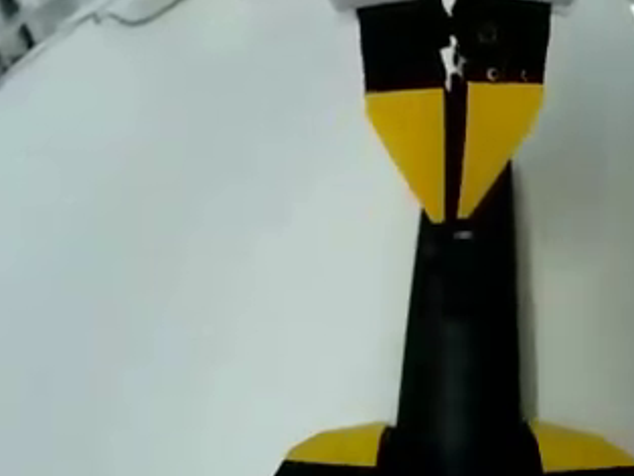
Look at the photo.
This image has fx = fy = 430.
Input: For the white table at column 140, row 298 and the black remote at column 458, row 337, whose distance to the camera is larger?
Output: white table
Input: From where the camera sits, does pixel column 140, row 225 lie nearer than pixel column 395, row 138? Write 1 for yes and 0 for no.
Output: 0
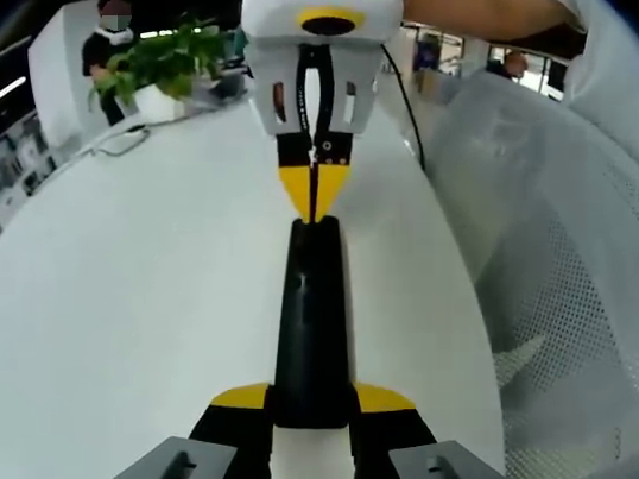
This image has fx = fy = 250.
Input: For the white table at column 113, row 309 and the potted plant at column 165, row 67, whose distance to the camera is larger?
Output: potted plant
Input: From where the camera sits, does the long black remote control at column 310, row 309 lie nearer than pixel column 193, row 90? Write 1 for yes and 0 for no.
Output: 1
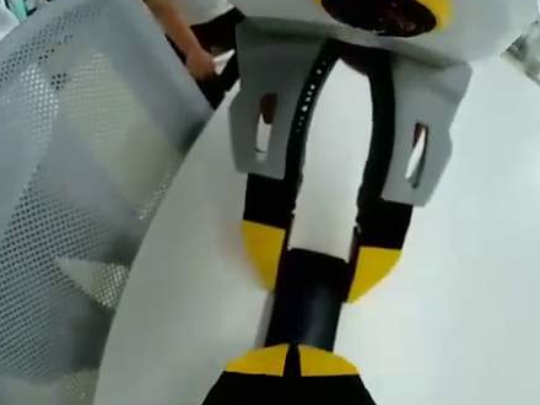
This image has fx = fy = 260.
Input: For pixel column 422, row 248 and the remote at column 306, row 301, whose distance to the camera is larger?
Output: pixel column 422, row 248
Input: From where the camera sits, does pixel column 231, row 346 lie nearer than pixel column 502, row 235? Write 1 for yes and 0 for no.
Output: 1
